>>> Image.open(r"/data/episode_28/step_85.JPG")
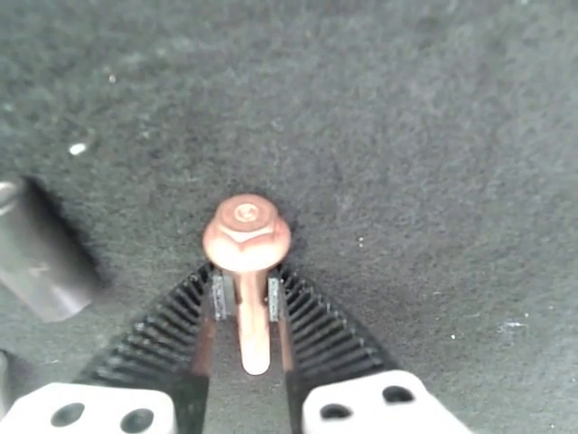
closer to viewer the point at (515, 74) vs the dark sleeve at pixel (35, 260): The point at (515, 74)
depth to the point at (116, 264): 12.7 cm
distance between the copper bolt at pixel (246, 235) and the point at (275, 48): 4.8 cm
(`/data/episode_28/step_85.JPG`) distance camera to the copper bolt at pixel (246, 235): 11.1 cm
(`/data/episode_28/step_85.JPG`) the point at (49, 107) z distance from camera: 10.1 cm
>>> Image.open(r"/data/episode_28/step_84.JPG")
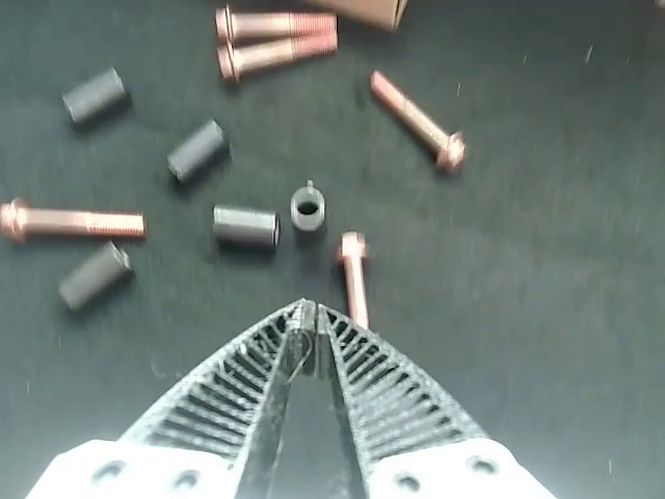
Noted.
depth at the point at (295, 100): 29.0 cm
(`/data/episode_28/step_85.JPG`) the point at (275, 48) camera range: 8.9 cm
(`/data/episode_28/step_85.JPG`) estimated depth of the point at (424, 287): 12.3 cm
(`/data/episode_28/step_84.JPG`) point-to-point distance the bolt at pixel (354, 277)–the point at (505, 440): 11.0 cm
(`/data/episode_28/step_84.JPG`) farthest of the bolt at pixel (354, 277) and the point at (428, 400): The bolt at pixel (354, 277)
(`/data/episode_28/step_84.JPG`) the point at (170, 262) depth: 25.6 cm
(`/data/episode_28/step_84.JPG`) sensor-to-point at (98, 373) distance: 23.8 cm
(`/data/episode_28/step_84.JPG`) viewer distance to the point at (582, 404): 23.8 cm
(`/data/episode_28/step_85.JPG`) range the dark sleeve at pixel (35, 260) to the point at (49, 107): 4.5 cm
